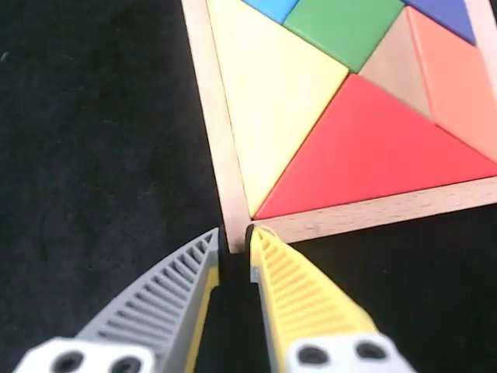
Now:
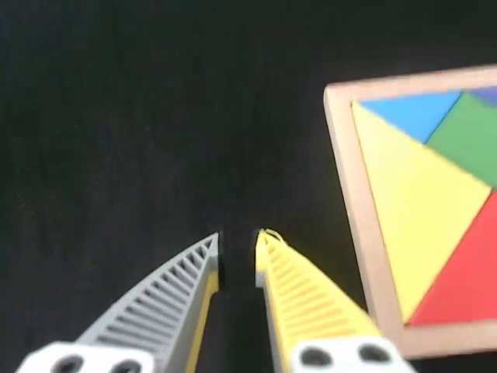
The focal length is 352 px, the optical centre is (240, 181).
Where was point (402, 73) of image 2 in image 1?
out of view
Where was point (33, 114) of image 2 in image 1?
out of view
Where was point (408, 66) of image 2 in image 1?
out of view
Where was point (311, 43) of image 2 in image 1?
out of view
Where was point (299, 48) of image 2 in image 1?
out of view
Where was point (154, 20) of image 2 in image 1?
out of view
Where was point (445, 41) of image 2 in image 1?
out of view
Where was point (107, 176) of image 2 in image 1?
out of view
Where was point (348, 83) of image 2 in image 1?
out of view
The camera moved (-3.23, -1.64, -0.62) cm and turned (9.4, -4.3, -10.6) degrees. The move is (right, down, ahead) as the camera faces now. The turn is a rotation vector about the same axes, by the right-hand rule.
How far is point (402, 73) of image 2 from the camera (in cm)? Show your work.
In image 1: out of view, so can't triangulate
Estimated depth: about 17.4 cm
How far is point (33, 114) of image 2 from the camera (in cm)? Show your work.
In image 1: out of view, so can't triangulate
Estimated depth: about 17.1 cm
